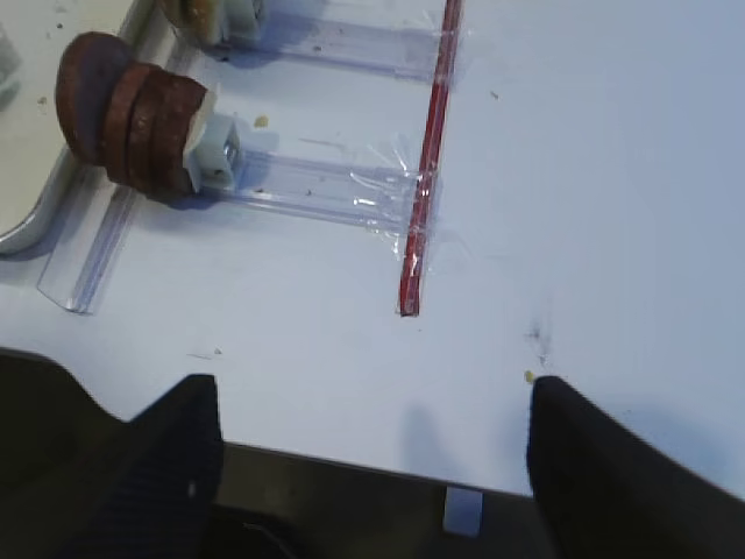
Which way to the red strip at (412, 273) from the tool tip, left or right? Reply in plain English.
The red strip at (412, 273) lies to the gripper's right.

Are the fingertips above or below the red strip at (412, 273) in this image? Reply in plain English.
In the image, the fingertips are below the red strip at (412, 273).

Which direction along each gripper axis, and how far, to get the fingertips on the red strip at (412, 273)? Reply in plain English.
In the end effector's own frame, reaching the red strip at (412, 273) takes a move of 21 mm to the right, 44 mm down and 183 mm forward.

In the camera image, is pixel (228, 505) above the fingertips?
No.

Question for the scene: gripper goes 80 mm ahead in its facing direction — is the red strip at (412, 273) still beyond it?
yes

